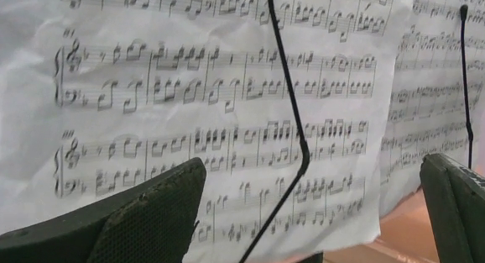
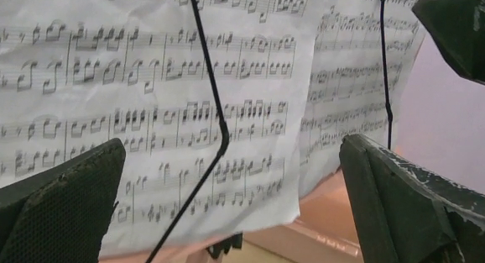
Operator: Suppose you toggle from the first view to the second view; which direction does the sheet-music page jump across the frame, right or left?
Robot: left
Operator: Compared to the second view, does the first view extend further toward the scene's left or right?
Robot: left
